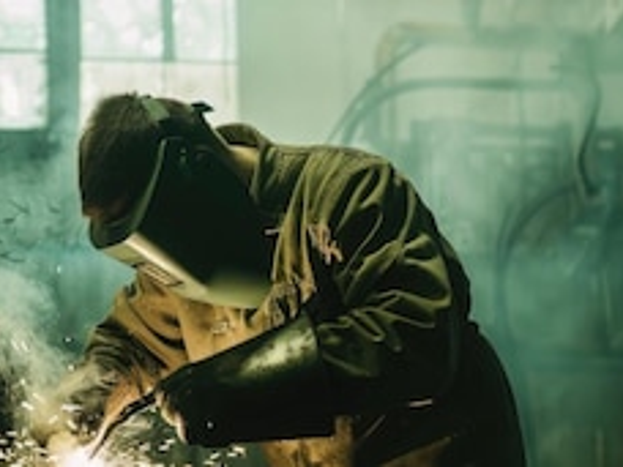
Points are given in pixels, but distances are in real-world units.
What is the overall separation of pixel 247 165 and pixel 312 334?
63 cm

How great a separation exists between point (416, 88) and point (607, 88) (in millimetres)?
1256

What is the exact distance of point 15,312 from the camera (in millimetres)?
6360

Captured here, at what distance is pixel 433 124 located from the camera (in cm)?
1104

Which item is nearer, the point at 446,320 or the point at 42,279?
the point at 446,320

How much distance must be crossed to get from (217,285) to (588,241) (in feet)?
23.7

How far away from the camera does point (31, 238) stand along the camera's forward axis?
10581mm

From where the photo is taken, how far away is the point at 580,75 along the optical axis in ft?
35.9

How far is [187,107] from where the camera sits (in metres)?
3.99

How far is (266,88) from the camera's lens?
10825 millimetres

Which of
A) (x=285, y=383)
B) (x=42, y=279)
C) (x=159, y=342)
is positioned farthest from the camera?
(x=42, y=279)

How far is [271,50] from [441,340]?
750 cm

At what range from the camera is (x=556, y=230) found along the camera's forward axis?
441 inches

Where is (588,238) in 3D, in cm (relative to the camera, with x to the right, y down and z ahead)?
(155, 3, 1110)

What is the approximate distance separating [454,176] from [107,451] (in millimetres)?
6588

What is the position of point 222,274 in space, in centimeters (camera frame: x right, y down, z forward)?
(-18, 8, 398)

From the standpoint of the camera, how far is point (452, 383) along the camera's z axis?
3858 mm

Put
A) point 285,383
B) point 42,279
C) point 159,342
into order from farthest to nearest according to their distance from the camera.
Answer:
point 42,279 > point 159,342 > point 285,383

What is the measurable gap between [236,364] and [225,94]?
7.57 meters

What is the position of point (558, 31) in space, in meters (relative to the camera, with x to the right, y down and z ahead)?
(1.41, -1.15, 11.34)

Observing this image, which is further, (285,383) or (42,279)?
(42,279)

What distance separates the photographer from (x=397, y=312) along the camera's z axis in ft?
11.6

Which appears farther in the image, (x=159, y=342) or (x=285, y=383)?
(x=159, y=342)
